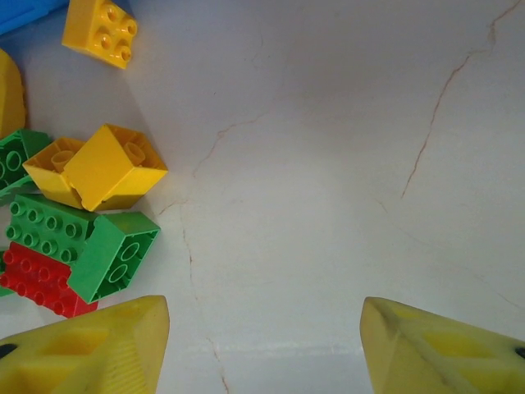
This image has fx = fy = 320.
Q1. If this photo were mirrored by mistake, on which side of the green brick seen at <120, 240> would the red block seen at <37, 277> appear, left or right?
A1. right

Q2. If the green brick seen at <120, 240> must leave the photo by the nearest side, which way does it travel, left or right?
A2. left

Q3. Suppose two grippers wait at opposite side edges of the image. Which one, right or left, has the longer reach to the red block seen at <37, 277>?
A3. right

